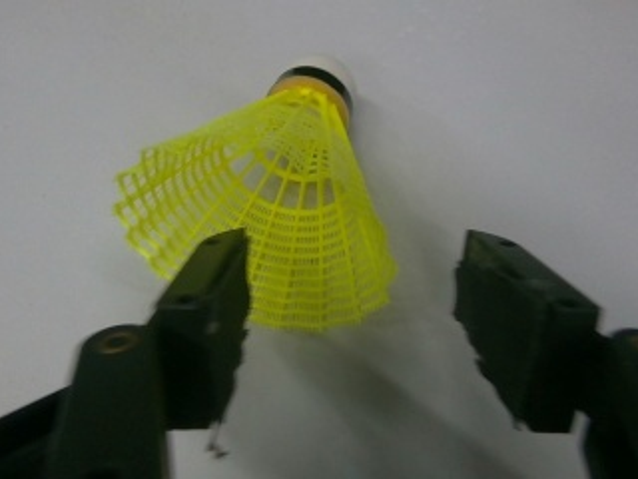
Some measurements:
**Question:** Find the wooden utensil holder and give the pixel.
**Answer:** I don't see a wooden utensil holder.

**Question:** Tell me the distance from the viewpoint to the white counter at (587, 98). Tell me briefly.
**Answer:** I'd estimate 15.5 cm.

